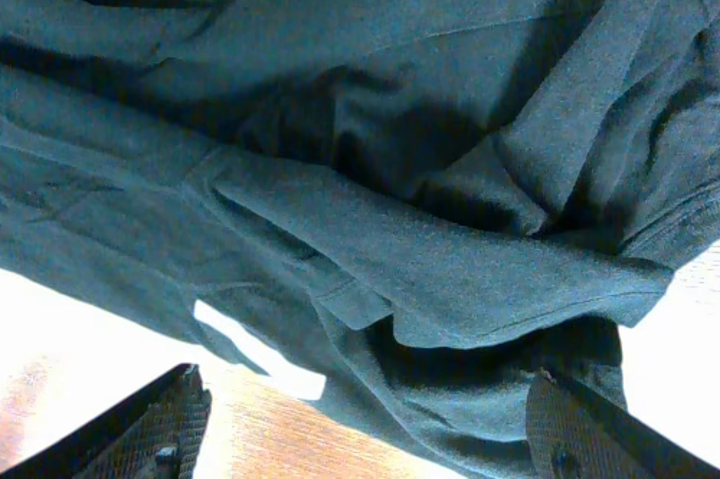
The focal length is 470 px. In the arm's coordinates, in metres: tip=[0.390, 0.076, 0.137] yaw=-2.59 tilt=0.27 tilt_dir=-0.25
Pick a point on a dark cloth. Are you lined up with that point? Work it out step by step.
Dark cloth: pixel (406, 156)
Where the gripper would land: (408, 264)
Error right in the image ~ -0.005 m
Error up in the image ~ 0.036 m
Image right, in the arm's axes = (cos(yaw), sin(yaw)) = (cos(-2.59), sin(-2.59)) = (-0.852, -0.524)
Image up, in the arm's axes = (-sin(yaw), cos(yaw)) = (0.524, -0.852)
Move = error right * image right + error up * image up = -0.005 * (-0.852, -0.524) + 0.036 * (0.524, -0.852) = (0.023, -0.028) m
New position = tip + move = (0.390, 0.076) + (0.023, -0.028) = (0.413, 0.048) m
Length of the move = sqrt(0.023**2 + (-0.028)**2) = 0.036 m
Lined up (within 0.02 m)? 0.036 >= 0.02, so no
